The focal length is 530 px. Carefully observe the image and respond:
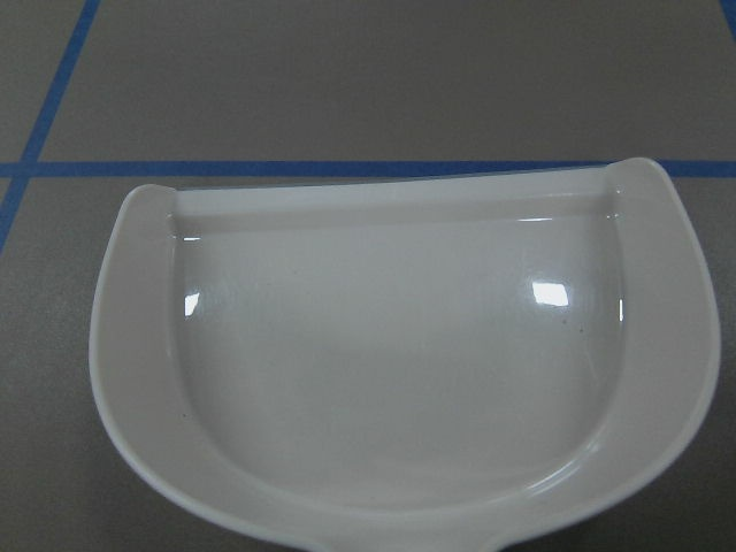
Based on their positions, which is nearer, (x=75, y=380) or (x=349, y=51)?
(x=75, y=380)

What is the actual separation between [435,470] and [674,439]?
0.276ft

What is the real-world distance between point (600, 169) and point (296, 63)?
179mm

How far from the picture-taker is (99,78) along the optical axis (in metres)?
0.318

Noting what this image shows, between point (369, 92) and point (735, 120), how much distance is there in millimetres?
192

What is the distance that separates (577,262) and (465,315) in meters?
0.058

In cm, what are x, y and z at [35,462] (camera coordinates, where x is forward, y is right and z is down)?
(22.0, -13.8, 7.6)

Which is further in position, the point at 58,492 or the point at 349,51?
the point at 349,51

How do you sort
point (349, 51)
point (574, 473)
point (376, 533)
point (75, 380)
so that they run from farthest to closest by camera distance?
point (349, 51)
point (75, 380)
point (574, 473)
point (376, 533)

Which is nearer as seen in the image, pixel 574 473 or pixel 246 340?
pixel 574 473

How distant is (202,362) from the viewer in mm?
233

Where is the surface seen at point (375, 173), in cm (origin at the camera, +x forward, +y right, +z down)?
(27.4, 0.4, -5.4)

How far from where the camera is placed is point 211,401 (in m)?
0.225

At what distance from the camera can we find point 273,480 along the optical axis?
0.687 feet

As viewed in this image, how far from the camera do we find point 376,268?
24.5 cm

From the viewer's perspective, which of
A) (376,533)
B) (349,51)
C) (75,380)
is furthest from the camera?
(349,51)

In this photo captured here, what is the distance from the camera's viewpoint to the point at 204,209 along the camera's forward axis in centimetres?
26.0

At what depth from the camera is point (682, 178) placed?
26.2 centimetres

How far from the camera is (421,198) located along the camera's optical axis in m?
0.255

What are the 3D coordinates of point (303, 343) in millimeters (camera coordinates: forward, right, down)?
(233, -28, 28)

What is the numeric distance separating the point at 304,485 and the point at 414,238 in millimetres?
118

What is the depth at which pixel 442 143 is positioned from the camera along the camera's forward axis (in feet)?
0.919

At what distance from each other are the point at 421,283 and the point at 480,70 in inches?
5.50
